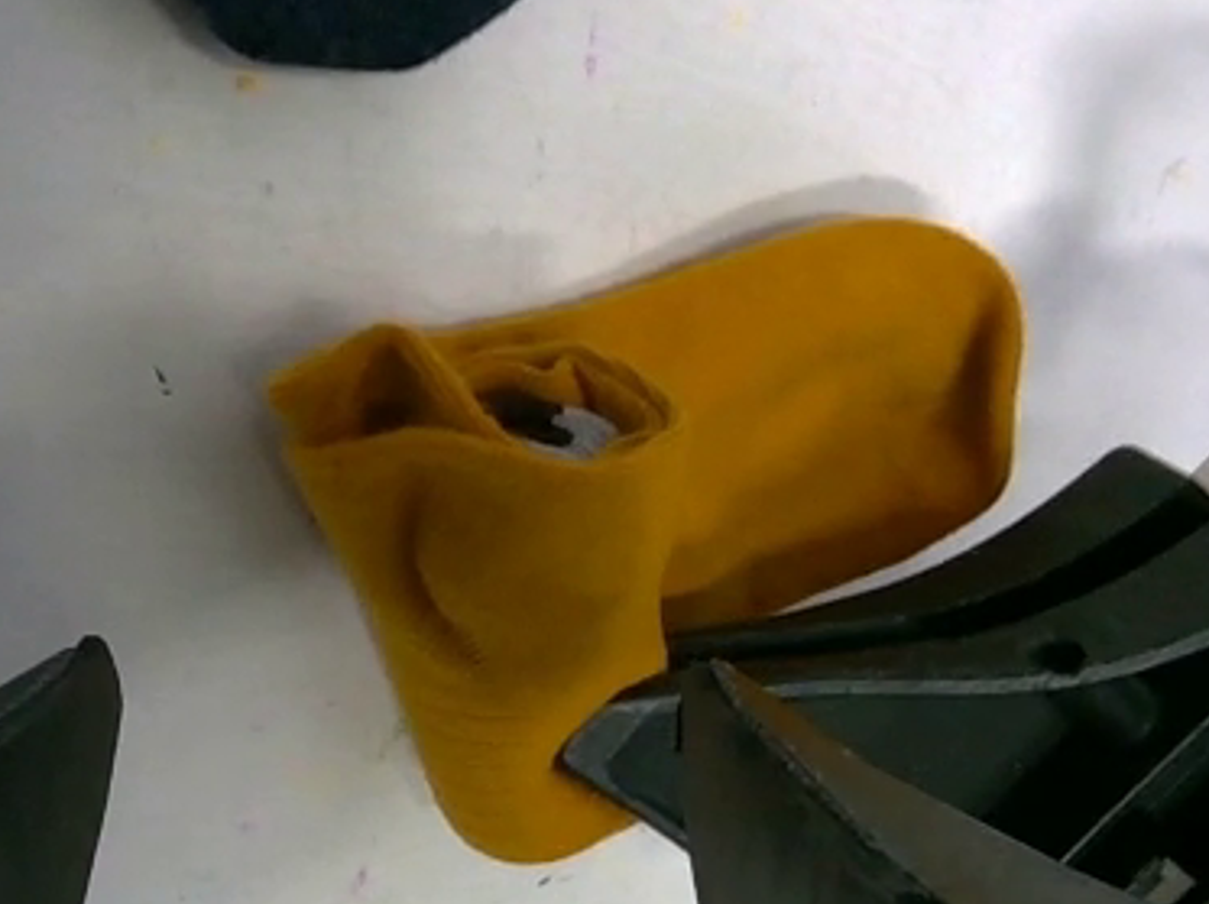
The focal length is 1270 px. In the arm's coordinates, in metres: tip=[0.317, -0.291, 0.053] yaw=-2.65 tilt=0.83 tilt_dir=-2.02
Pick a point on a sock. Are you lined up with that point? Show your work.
Sock: pixel (786, 409)
Going straight down, the gripper lands at: (215, 567)
Gap right in the image: about 0.111 m
Gap up in the image: about 0.003 m
Image right, in the arm's axes = (cos(yaw), sin(yaw)) = (cos(-2.65), sin(-2.65)) = (-0.882, -0.472)
Image up, in the arm's axes = (-sin(yaw), cos(yaw)) = (0.472, -0.882)
Move = gap right * image right + gap up * image up = 0.111 * (-0.882, -0.472) + 0.003 * (0.472, -0.882) = (-0.096, -0.055) m
Target = tip + move = (0.317, -0.291) + (-0.096, -0.055) = (0.221, -0.346) m
Distance to move = sqrt((-0.096)^2 + (-0.055)^2) = 0.111 m
Lined up (within 0.02 m)? 0.111 >= 0.02, so no
